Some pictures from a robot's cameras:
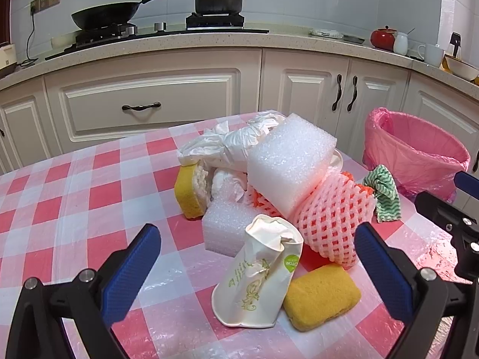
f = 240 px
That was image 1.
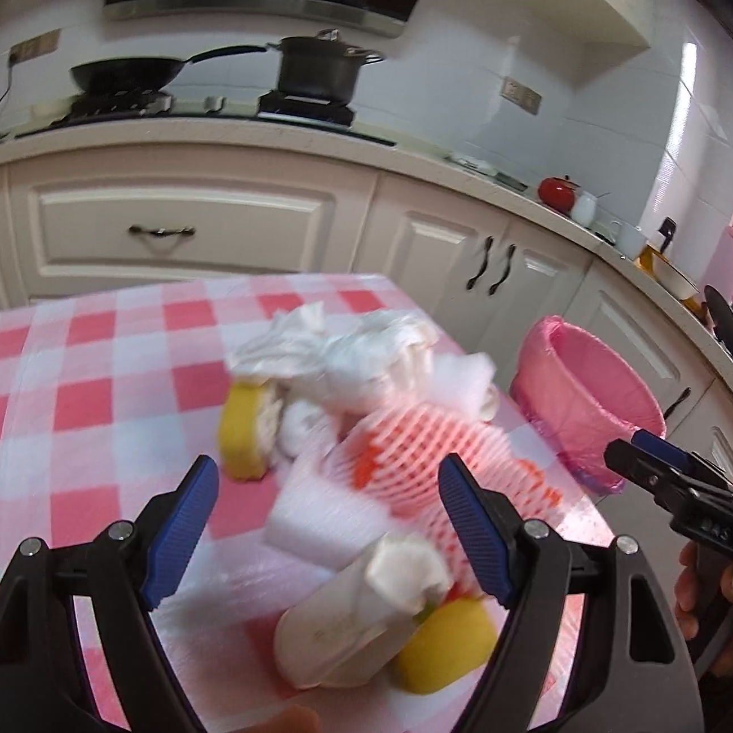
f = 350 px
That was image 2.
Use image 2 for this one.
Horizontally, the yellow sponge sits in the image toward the left.
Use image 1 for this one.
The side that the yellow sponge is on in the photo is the right.
